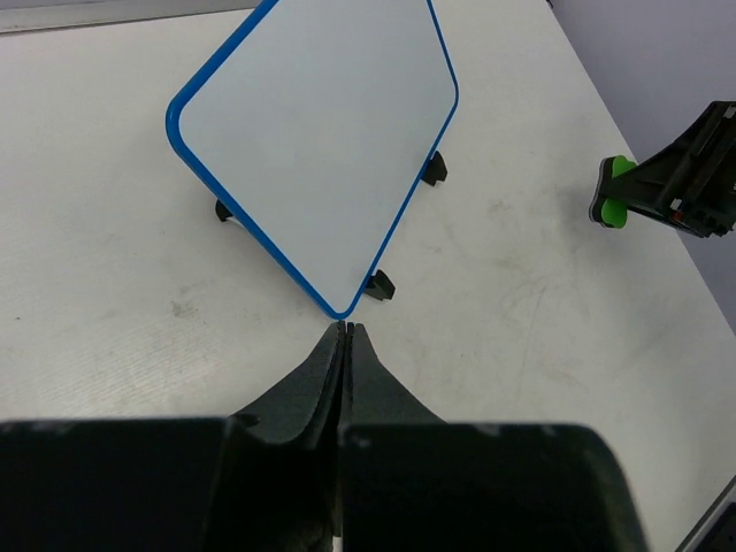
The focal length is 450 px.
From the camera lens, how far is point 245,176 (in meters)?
0.279

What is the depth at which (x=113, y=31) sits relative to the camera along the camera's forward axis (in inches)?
15.23

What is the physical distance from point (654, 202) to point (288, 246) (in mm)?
326

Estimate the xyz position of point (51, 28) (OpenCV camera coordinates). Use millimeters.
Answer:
(-263, -212, 374)

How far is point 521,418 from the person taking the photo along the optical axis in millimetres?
446

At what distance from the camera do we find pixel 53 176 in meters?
0.340

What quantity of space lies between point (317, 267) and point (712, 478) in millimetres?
536

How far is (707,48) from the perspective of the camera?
1.821ft

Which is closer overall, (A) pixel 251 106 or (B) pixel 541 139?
(A) pixel 251 106

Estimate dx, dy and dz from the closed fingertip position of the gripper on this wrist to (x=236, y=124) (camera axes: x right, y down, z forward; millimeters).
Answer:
(-72, -110, 119)

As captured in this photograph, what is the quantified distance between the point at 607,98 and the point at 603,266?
0.965ft

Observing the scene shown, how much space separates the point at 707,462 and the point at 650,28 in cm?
55.7

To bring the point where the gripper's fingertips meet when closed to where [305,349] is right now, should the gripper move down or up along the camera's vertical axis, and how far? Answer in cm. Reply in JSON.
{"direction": "down", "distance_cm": 4.0}

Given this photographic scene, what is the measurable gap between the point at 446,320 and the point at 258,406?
1.222ft

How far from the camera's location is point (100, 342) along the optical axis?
0.325 m

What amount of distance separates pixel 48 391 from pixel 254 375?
5.48 inches

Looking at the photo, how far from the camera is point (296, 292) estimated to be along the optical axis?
391 millimetres

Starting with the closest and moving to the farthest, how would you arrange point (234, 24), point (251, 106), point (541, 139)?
point (251, 106), point (234, 24), point (541, 139)

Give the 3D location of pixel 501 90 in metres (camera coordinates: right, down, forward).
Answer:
(0.169, -0.237, 0.558)

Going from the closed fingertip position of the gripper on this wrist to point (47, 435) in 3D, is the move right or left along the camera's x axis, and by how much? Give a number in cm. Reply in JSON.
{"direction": "left", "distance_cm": 2.0}

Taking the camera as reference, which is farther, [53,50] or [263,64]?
[53,50]

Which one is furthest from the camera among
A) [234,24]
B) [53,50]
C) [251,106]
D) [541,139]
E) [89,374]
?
[541,139]

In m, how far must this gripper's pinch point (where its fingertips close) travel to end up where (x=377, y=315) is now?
0.267

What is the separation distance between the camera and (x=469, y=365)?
17.28 inches

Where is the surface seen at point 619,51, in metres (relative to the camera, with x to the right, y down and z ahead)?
(0.361, -0.327, 0.636)

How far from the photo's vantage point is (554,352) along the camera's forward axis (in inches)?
19.03

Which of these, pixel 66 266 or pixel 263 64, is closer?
pixel 263 64
